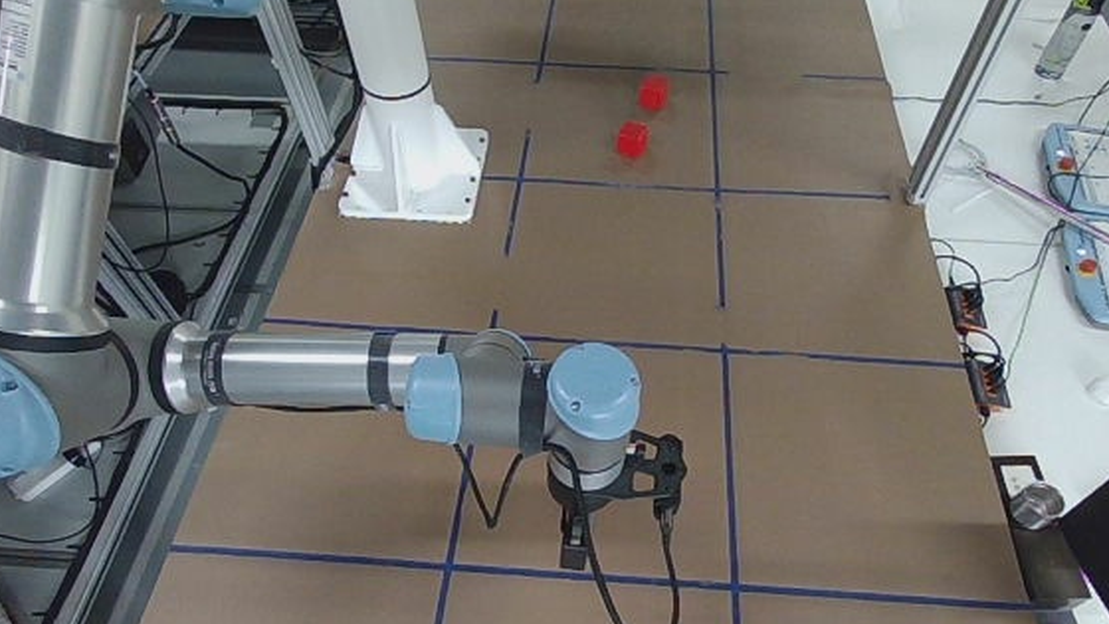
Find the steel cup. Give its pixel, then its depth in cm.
(1036, 506), 108.9 cm
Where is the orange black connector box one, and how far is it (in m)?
(965, 300), 1.385 m
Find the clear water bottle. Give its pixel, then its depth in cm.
(1070, 34), 178.2 cm
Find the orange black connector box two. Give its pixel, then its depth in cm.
(985, 369), 129.8 cm
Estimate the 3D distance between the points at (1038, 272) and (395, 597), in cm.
137.0
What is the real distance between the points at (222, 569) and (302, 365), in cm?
47.8
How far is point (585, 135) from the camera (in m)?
1.56
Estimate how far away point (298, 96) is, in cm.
132.3
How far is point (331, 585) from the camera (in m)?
1.01
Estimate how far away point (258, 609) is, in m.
0.99
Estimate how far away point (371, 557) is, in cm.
103.1
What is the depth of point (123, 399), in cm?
67.8
